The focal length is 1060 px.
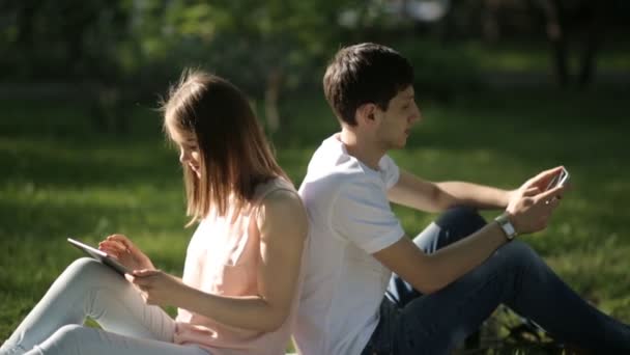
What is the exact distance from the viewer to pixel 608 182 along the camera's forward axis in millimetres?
8633

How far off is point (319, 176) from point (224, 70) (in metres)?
7.64

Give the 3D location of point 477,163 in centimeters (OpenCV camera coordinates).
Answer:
(144, -12, 942)

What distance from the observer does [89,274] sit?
10.2ft

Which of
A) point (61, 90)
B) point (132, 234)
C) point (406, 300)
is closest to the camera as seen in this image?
point (406, 300)

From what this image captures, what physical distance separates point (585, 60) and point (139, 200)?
10200 millimetres

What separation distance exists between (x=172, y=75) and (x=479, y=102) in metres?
4.54

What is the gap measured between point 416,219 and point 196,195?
11.5 feet

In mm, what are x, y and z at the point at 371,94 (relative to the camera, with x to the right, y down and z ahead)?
(166, -243, 3123)

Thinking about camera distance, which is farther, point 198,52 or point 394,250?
point 198,52

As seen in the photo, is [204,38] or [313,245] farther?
[204,38]

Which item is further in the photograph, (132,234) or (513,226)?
(132,234)

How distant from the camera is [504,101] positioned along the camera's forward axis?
14656 mm

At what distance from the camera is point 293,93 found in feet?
37.3

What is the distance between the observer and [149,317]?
322cm

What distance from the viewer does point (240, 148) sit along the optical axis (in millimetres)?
3043

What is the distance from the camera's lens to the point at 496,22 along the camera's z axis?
27078 mm

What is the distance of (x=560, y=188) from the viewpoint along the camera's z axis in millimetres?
3352

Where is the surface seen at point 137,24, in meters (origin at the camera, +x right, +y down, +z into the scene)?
(-1.79, -1.54, 10.68)

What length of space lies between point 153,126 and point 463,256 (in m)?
8.35

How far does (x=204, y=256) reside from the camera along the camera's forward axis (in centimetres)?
318

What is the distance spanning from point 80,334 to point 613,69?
1791 centimetres

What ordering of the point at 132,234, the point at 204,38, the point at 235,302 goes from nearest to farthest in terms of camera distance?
the point at 235,302 < the point at 132,234 < the point at 204,38
